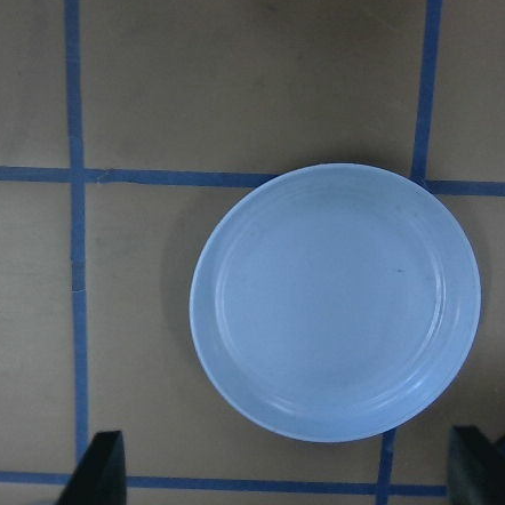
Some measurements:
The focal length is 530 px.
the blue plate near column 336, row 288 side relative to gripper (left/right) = right
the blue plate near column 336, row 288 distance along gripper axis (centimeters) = 22.8
